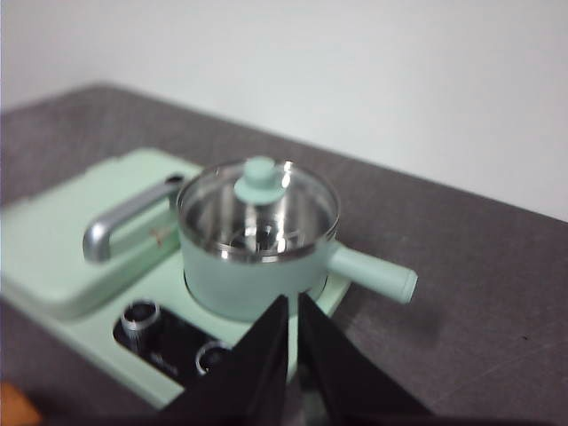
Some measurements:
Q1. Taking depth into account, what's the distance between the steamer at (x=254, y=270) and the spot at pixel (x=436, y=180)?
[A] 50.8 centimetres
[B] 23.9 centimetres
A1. A

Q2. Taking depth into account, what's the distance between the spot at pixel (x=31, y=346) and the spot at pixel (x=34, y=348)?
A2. 0.4 centimetres.

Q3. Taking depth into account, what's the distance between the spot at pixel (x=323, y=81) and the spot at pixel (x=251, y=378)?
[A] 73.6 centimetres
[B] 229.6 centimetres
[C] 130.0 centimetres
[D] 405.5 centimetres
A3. A

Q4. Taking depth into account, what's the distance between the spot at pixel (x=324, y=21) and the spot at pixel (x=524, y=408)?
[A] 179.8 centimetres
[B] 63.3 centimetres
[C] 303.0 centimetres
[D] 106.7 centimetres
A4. B

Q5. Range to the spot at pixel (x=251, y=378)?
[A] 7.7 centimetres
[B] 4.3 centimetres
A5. A

